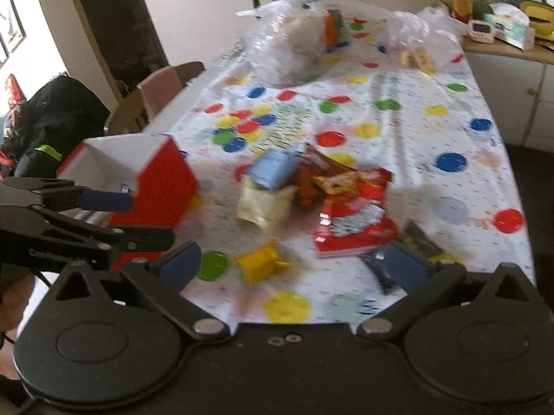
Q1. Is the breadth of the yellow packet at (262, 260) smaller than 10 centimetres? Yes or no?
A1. Yes.

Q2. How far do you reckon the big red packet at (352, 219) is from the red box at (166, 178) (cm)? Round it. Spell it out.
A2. Twenty-six centimetres.

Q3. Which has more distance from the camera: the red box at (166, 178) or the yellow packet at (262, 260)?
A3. The red box.

